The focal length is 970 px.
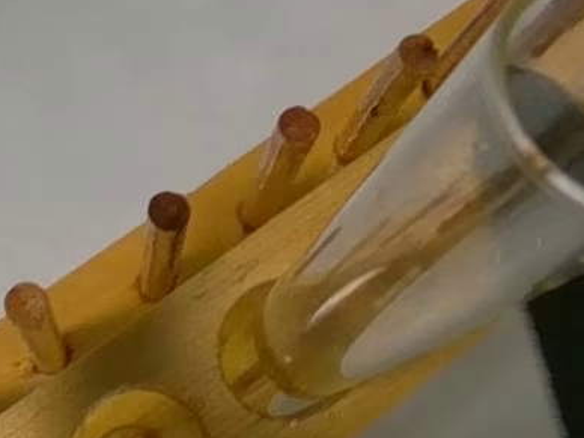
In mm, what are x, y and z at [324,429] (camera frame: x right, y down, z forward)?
(4, 33, 159)

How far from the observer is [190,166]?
260 millimetres

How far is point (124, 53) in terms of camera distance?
0.873 ft

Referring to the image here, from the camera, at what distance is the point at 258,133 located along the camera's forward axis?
0.870 ft

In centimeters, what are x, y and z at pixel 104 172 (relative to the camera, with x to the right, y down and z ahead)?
(-5.0, -1.2, 25.6)

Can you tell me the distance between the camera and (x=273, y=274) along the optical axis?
16.2 centimetres

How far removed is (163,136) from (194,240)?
0.076 meters

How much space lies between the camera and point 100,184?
25.4cm

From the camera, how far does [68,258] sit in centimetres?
24.8

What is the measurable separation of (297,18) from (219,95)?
3.3cm

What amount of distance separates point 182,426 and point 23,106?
0.133 meters

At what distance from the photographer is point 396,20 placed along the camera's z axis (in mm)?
280

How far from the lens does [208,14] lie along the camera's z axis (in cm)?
27.3

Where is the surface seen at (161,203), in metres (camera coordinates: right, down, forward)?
(-0.024, -0.003, 0.178)

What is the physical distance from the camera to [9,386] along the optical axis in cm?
22.1
